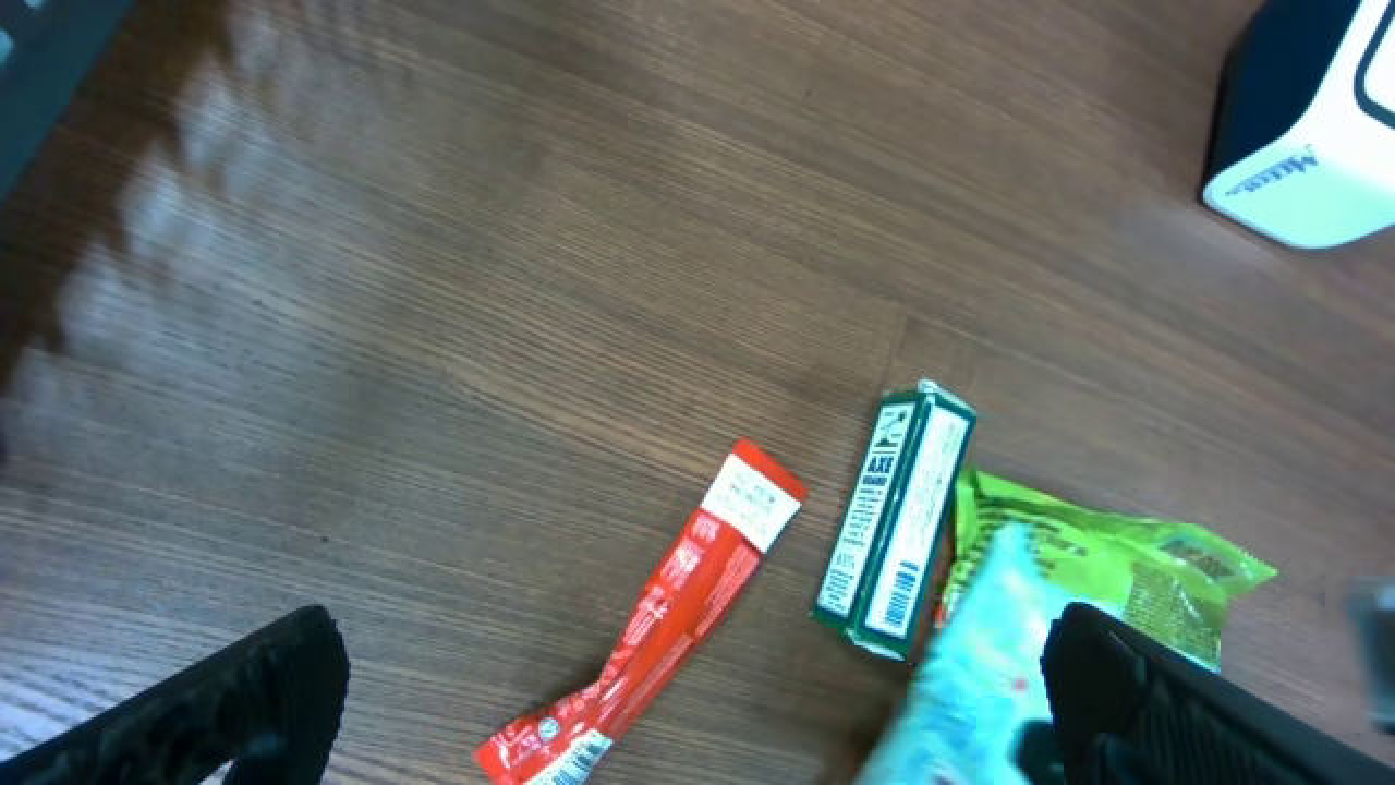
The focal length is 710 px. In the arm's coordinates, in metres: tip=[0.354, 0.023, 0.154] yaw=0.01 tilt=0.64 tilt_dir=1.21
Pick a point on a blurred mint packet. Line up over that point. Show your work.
Blurred mint packet: pixel (981, 655)
Spot straight below the gripper: (574, 548)
Offset right in the image ≈ 0.139 m
Offset up in the image ≈ -0.035 m
Image right, in the arm's axes = (cos(yaw), sin(yaw)) = (cos(0.01), sin(0.01)) = (1.000, 0.010)
Image up, in the arm's axes = (-sin(yaw), cos(yaw)) = (-0.010, 1.000)
Move = offset right × image right + offset up × image up = 0.139 × (1.000, 0.010) + (-0.035) × (-0.010, 1.000) = (0.139, -0.034) m
Target = tip + move = (0.354, 0.023) + (0.139, -0.034) = (0.493, -0.011) m
Distance to move = √(0.139² + (-0.034)²) = 0.143 m
Lined up before moving (within 0.02 m)? 0.143 ≥ 0.02, so no
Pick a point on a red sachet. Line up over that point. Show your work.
Red sachet: pixel (654, 633)
Spot straight below the gripper: (574, 548)
Offset right in the image ≈ 0.027 m
Offset up in the image ≈ -0.028 m
Image right, in the arm's axes = (cos(yaw), sin(yaw)) = (cos(0.01), sin(0.01)) = (1.000, 0.010)
Image up, in the arm's axes = (-sin(yaw), cos(yaw)) = (-0.010, 1.000)
Move = offset right × image right + offset up × image up = 0.027 × (1.000, 0.010) + (-0.028) × (-0.010, 1.000) = (0.027, -0.028) m
Target = tip + move = (0.354, 0.023) + (0.027, -0.028) = (0.381, -0.005) m
Distance to move = √(0.027² + (-0.028)²) = 0.039 m
Lined up before moving (within 0.02 m)? 0.039 ≥ 0.02, so no
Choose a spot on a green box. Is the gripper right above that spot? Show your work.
Green box: pixel (894, 524)
Spot straight below the gripper: (574, 548)
Offset right in the image ≈ 0.109 m
Offset up in the image ≈ 0.010 m
Image right, in the arm's axes = (cos(yaw), sin(yaw)) = (cos(0.01), sin(0.01)) = (1.000, 0.010)
Image up, in the arm's axes = (-sin(yaw), cos(yaw)) = (-0.010, 1.000)
Move = offset right × image right + offset up × image up = 0.109 × (1.000, 0.010) + 0.010 × (-0.010, 1.000) = (0.109, 0.011) m
Target = tip + move = (0.354, 0.023) + (0.109, 0.011) = (0.463, 0.034) m
Distance to move = √(0.109² + 0.011²) = 0.110 m
Lined up (within 0.02 m)? 0.110 ≥ 0.02, so no
